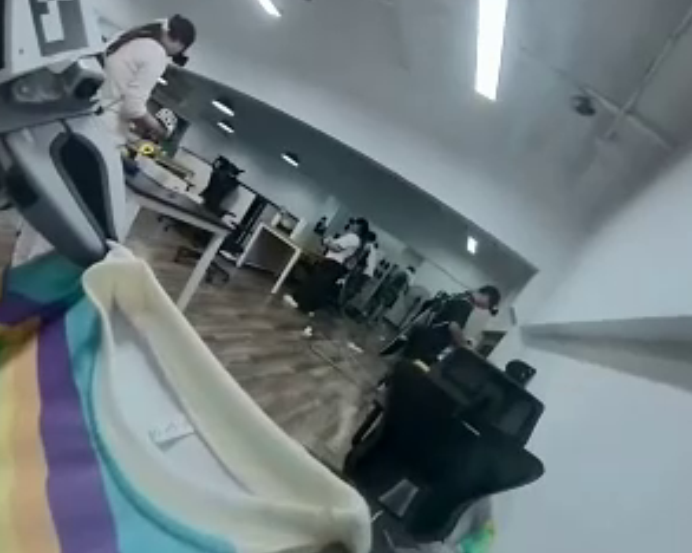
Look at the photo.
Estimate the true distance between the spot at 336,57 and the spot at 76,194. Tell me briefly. It's about 4.92 m.
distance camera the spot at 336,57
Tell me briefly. About 4.34 m from the camera.
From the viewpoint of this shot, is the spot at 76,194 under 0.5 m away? yes
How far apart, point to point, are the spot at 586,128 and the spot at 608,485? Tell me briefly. Looks like 3.01 m.
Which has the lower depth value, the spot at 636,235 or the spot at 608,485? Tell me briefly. The spot at 608,485 is nearer the lens.
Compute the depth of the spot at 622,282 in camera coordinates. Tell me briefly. It's 1.50 m away.
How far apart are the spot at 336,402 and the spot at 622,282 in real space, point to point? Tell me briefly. Best guess: 2.16 m.
